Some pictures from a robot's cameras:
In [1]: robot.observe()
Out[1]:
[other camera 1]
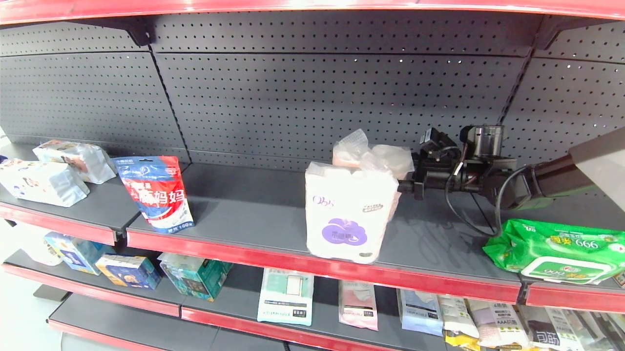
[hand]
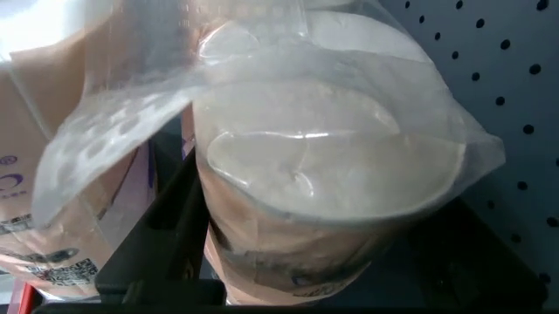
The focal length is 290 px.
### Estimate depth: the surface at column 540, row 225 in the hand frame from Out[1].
163 mm.

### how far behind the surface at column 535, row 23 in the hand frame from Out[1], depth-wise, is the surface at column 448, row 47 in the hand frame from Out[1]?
51 mm.

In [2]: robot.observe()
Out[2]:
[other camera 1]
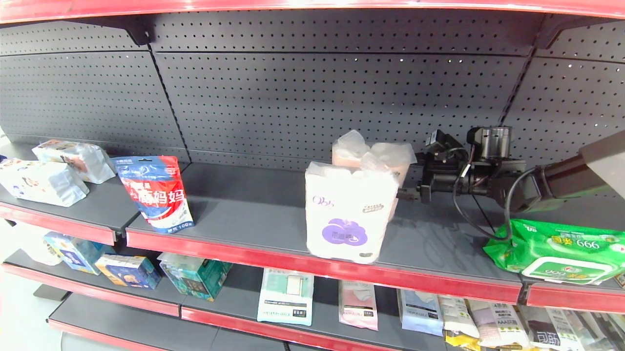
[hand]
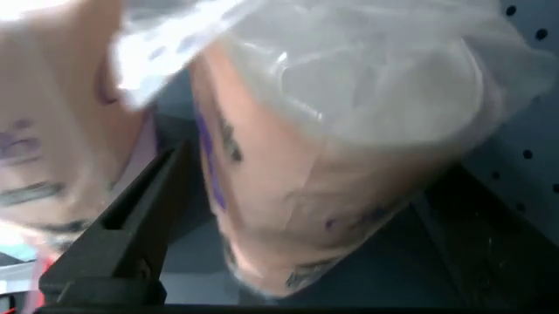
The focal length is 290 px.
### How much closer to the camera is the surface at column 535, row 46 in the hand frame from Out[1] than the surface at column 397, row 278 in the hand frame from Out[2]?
61 mm.

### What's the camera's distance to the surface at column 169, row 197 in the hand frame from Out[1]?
88 mm.

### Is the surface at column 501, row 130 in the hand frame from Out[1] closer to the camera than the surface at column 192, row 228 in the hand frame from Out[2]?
Yes.

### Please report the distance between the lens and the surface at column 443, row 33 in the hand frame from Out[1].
221 mm.

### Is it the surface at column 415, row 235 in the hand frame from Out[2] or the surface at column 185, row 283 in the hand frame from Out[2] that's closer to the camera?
The surface at column 185, row 283 in the hand frame from Out[2].

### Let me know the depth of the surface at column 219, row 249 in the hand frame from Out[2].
216 mm.

